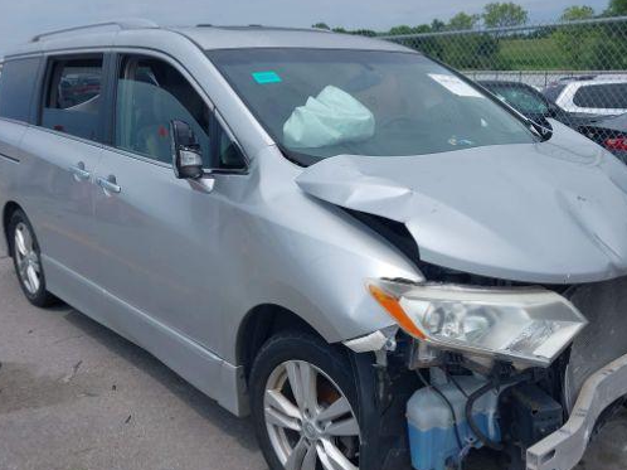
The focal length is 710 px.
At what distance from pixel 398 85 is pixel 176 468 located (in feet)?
7.29

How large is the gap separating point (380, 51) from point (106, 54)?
1.59 m

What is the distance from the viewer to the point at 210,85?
324 centimetres

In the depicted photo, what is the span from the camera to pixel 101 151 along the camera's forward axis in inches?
161

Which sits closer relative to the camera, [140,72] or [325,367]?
[325,367]

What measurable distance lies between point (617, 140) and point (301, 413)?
6.27 metres

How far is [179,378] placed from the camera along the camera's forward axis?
13.9 feet

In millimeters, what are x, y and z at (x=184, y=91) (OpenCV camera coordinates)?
(-627, -698, 3458)

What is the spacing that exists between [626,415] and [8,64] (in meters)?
5.02

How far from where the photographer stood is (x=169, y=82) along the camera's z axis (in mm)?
3589

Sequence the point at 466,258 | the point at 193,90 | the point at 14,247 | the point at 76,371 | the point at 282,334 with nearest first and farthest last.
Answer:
1. the point at 466,258
2. the point at 282,334
3. the point at 193,90
4. the point at 76,371
5. the point at 14,247

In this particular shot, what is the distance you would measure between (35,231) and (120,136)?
58.3 inches

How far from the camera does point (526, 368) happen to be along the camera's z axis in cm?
245

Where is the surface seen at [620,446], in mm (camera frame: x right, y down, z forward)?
(1490, 1028, 3379)

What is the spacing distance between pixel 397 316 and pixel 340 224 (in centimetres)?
47

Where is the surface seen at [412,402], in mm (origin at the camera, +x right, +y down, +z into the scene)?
(349, 591, 2472)

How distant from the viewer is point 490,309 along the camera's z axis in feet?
7.57

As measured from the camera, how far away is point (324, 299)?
2510 mm

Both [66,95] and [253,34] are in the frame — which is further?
[66,95]

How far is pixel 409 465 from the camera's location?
2.57 m

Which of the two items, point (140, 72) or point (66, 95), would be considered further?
point (66, 95)

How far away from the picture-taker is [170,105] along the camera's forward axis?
3575 millimetres

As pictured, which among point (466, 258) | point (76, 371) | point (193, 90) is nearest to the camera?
point (466, 258)
